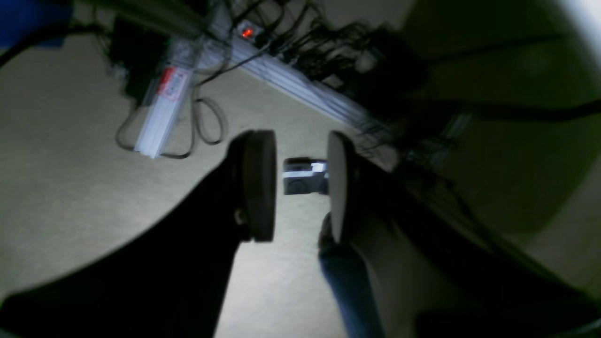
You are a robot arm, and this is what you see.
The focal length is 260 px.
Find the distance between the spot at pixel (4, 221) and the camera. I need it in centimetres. ~86.4cm
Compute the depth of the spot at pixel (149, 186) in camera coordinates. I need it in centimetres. ~89.2cm
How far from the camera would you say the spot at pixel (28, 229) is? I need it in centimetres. ~88.4cm
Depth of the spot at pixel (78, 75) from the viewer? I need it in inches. ~30.0in
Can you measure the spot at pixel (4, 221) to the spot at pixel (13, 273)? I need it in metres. ~0.232m
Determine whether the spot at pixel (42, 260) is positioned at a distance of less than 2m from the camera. yes
